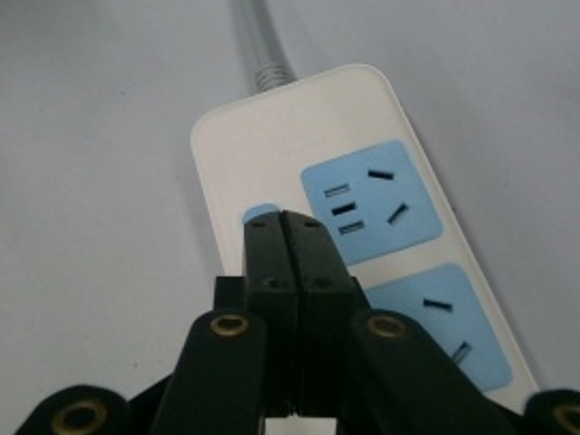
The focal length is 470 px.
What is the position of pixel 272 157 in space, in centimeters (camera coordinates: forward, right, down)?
(15.2, -0.6, -2.0)

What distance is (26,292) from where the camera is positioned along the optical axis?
0.17 metres

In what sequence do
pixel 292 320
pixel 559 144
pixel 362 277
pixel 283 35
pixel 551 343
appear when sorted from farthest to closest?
pixel 283 35, pixel 559 144, pixel 551 343, pixel 362 277, pixel 292 320

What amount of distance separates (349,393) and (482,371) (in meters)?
0.07

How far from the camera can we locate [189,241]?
17.5 cm

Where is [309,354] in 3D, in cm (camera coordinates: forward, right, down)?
(7.4, 0.3, 2.1)

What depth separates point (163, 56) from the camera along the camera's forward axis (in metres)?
0.20

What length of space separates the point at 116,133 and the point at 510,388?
0.547 feet

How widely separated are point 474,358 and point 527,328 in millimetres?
41

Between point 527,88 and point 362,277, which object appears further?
point 527,88

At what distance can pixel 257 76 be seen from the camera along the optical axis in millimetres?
175

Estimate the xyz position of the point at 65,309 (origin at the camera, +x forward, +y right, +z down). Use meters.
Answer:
(0.169, -0.086, 0.035)

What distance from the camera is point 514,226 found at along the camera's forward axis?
0.559 ft

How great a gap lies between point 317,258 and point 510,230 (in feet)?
0.37

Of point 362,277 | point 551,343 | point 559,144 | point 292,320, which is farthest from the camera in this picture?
point 559,144

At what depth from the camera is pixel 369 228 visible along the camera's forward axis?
0.14 meters

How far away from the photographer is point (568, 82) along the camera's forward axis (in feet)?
0.61

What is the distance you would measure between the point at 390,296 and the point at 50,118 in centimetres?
16.4

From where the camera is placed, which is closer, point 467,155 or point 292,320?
point 292,320

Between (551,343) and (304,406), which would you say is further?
(551,343)

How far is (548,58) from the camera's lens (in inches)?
7.52

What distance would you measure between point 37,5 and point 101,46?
0.05 metres

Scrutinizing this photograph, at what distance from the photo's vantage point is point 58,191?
0.18m
